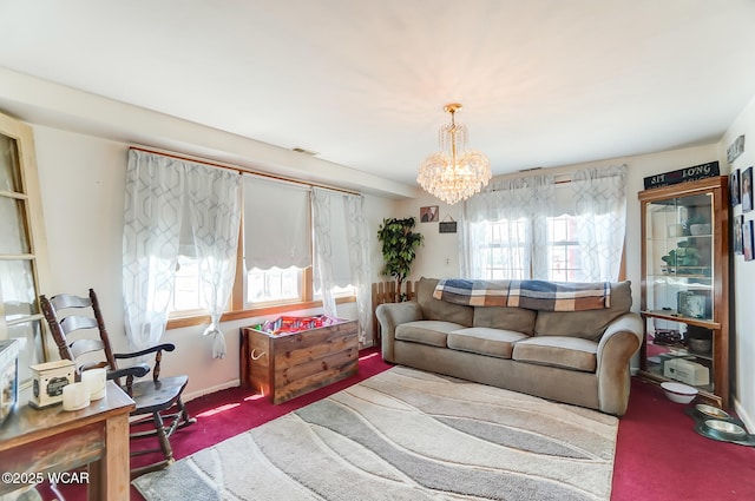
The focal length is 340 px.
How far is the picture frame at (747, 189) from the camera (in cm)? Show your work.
Edge pixels: (746, 168), (748, 211)
Actual size ≈ 29.9 cm
Size in the image = √((748 - 746)² + (211 - 168)²) = 43 px
Depth = focal length · actual size / size in the image = 340 · 29.9 / 43 = 236.4 cm
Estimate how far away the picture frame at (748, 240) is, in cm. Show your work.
Edge pixels: (748, 219), (748, 261)
Actual size ≈ 28.8 cm
Size in the image = 261 - 219 = 42 px
Depth = focal length · actual size / size in the image = 340 · 28.8 / 42 = 233.1 cm
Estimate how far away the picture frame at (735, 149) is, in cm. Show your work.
Edge pixels: (744, 134), (728, 163)
Actual size ≈ 24.8 cm
Size in the image = √((744 - 728)² + (163 - 134)²) = 33 px
Depth = focal length · actual size / size in the image = 340 · 24.8 / 33 = 255.5 cm
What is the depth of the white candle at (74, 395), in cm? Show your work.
Edge pixels: (76, 382), (76, 410)
Actual size ≈ 10.4 cm
Size in the image = 410 - 382 = 28 px
Depth = focal length · actual size / size in the image = 340 · 10.4 / 28 = 126.3 cm
